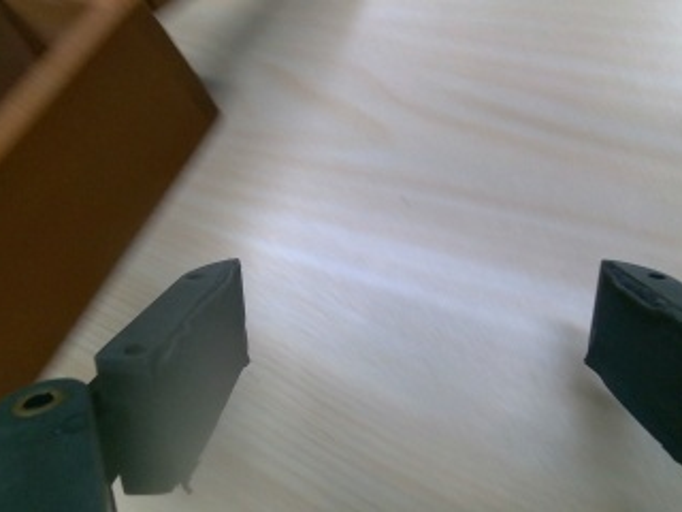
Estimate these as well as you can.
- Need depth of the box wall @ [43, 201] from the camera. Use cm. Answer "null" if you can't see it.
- 13.2 centimetres
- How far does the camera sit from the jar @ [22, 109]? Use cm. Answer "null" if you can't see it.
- null
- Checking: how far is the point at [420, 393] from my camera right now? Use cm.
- 11.5 centimetres
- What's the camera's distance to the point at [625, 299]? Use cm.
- 7.2 centimetres
